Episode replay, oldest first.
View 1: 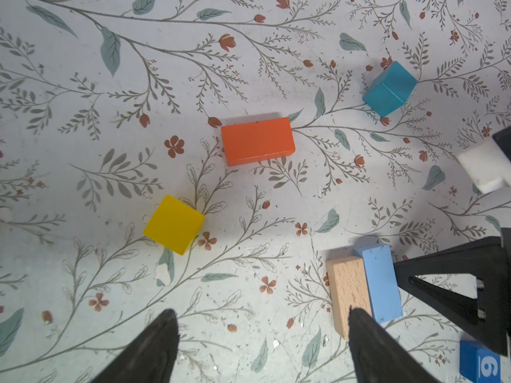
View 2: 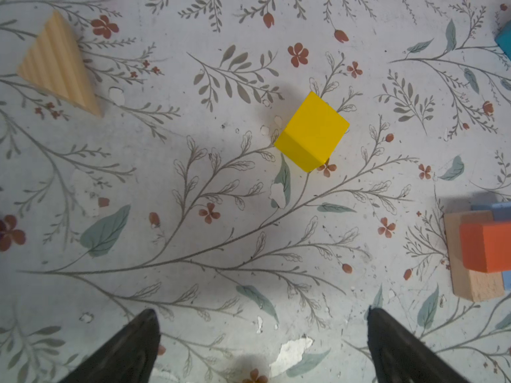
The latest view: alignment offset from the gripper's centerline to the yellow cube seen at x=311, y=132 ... right by 2.8cm / up by 6.1cm
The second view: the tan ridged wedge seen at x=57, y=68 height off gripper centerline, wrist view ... up by 9.1cm
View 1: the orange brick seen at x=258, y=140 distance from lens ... 18.8cm
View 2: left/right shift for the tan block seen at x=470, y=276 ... right by 14.8cm
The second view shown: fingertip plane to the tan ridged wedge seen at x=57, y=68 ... 7.7cm
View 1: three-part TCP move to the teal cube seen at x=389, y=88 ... right by 11.7cm / up by 7.9cm / forward by 16.1cm
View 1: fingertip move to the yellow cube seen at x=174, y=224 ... left by 6.2cm / up by 0.1cm / forward by 6.9cm
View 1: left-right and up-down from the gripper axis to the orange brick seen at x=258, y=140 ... left by 0.4cm / up by 4.2cm
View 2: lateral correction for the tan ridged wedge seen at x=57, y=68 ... left
